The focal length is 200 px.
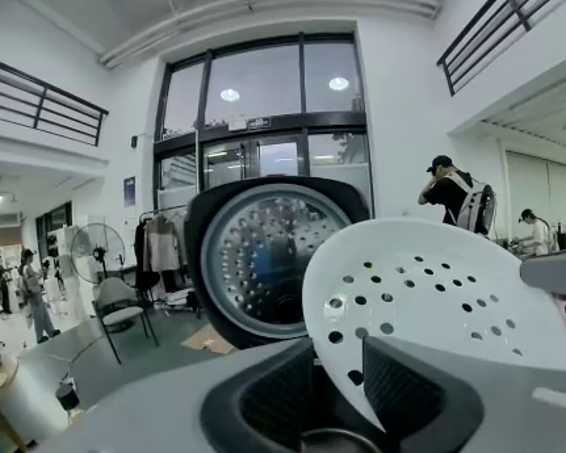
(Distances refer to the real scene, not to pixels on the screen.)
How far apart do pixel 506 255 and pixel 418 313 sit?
101 millimetres

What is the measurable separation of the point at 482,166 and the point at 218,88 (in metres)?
4.359

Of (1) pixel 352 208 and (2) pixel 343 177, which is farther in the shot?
(2) pixel 343 177

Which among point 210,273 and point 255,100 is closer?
point 210,273

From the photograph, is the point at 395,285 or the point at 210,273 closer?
the point at 395,285

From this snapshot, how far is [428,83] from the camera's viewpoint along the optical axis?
2099 millimetres

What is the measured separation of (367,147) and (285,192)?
2.867 meters

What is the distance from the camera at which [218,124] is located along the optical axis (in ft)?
9.824

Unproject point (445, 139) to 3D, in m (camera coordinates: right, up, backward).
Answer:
(2.207, 1.316, -2.090)

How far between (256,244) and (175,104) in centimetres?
409.6

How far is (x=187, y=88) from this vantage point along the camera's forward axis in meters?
3.143

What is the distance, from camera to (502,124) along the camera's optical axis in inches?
68.58

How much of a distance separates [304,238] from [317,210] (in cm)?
4.3

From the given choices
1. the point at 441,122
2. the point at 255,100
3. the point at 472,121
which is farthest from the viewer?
the point at 255,100

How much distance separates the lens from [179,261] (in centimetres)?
298.1

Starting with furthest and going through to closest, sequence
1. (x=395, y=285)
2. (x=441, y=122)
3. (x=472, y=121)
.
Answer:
(x=441, y=122)
(x=472, y=121)
(x=395, y=285)

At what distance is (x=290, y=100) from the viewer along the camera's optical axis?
279.3 centimetres

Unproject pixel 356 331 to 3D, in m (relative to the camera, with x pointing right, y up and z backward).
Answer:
(0.048, -0.073, -0.119)

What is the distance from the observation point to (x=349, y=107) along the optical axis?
2641 millimetres

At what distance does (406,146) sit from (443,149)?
1.893 feet

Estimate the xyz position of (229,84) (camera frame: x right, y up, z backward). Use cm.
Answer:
(-98.0, 230.8, -299.3)

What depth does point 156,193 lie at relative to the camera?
3.232 metres

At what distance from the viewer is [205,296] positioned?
0.273 metres
